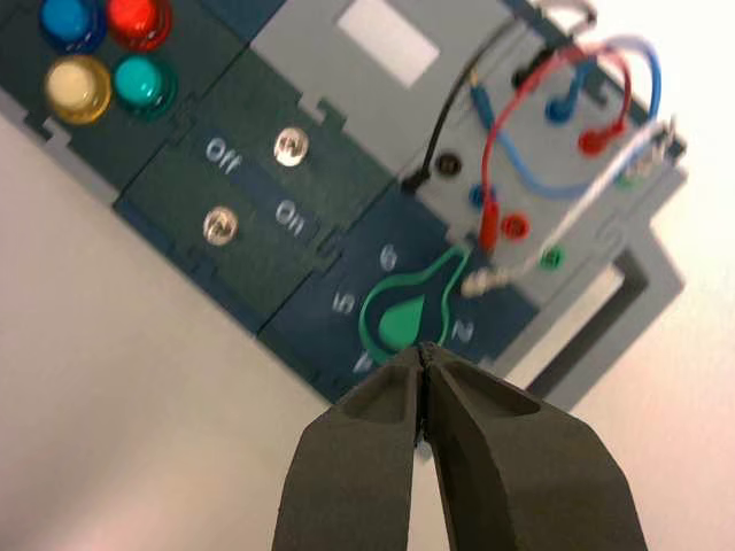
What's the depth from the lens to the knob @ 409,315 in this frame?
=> 8.9 inches
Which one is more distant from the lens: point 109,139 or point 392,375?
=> point 109,139
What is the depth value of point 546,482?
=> 2.7 inches
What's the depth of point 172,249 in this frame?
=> 10.0 inches
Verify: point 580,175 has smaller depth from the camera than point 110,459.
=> yes
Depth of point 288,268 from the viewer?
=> 9.8 inches
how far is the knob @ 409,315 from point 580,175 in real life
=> 4.4 inches
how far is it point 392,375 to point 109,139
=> 8.5 inches
